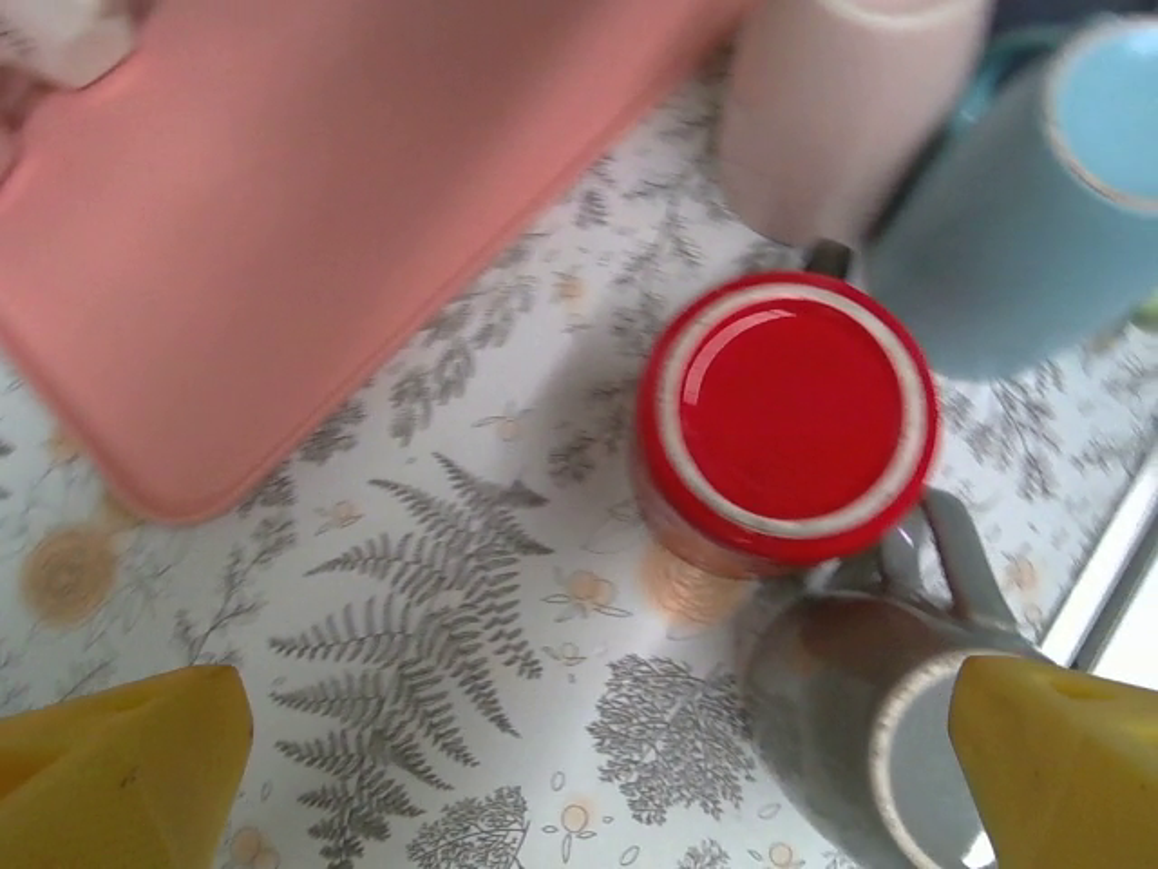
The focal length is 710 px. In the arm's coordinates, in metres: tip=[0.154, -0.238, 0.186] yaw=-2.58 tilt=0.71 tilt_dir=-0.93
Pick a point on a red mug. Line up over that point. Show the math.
Red mug: pixel (786, 415)
Where the gripper would land: (628, 645)
Error right in the image ≈ 0.046 m
Error up in the image ≈ 0.061 m
Image right, in the arm's axes = (cos(yaw), sin(yaw)) = (cos(-2.58), sin(-2.58)) = (-0.846, -0.533)
Image up, in the arm's axes = (-sin(yaw), cos(yaw)) = (0.533, -0.846)
Move = error right · image right + error up · image up = 0.046 · (-0.846, -0.533) + 0.061 · (0.533, -0.846) = (-0.006, -0.076) m
Target = tip + move = (0.154, -0.238) + (-0.006, -0.076) = (0.148, -0.314) m
Length of the move = √((-0.006)² + (-0.076)²) = 0.076 m
Already lined up (within 0.02 m)? 0.076 ≥ 0.02, so no
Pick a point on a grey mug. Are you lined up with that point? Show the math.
Grey mug: pixel (854, 661)
Where the gripper would land: (628, 645)
Error right in the image ≈ 0.059 m
Error up in the image ≈ -0.003 m
Image right, in the arm's axes = (cos(yaw), sin(yaw)) = (cos(-2.58), sin(-2.58)) = (-0.846, -0.533)
Image up, in the arm's axes = (-sin(yaw), cos(yaw)) = (0.533, -0.846)
Move = error right · image right + error up · image up = 0.059 · (-0.846, -0.533) + (-0.003) · (0.533, -0.846) = (-0.052, -0.029) m
Target = tip + move = (0.154, -0.238) + (-0.052, -0.029) = (0.102, -0.267) m
Length of the move = √((-0.052)² + (-0.029)²) = 0.060 m
Lined up (within 0.02 m)? 0.060 ≥ 0.02, so no
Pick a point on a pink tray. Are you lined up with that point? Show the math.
Pink tray: pixel (239, 218)
Where the gripper would land: (628, 645)
Error right in the image ≈ -0.164 m
Error up in the image ≈ 0.180 m
Image right, in the arm's axes = (cos(yaw), sin(yaw)) = (cos(-2.58), sin(-2.58)) = (-0.846, -0.533)
Image up, in the arm's axes = (-sin(yaw), cos(yaw)) = (0.533, -0.846)
Move = error right · image right + error up · image up = -0.164 · (-0.846, -0.533) + 0.180 · (0.533, -0.846) = (0.235, -0.065) m
Target = tip + move = (0.154, -0.238) + (0.235, -0.065) = (0.389, -0.303) m
Length of the move = √(0.235² + (-0.065)²) = 0.244 m
Lined up (within 0.02 m)? 0.244 ≥ 0.02, so no
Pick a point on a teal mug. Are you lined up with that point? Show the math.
Teal mug: pixel (1015, 248)
Where the gripper would land: (628, 645)
Error right in the image ≈ 0.118 m
Error up in the image ≈ 0.110 m
Image right, in the arm's axes = (cos(yaw), sin(yaw)) = (cos(-2.58), sin(-2.58)) = (-0.846, -0.533)
Image up, in the arm's axes = (-sin(yaw), cos(yaw)) = (0.533, -0.846)
Move = error right · image right + error up · image up = 0.118 · (-0.846, -0.533) + 0.110 · (0.533, -0.846) = (-0.041, -0.156) m
Target = tip + move = (0.154, -0.238) + (-0.041, -0.156) = (0.113, -0.394) m
Length of the move = √((-0.041)² + (-0.156)²) = 0.161 m
Lined up (within 0.02 m)? 0.161 ≥ 0.02, so no
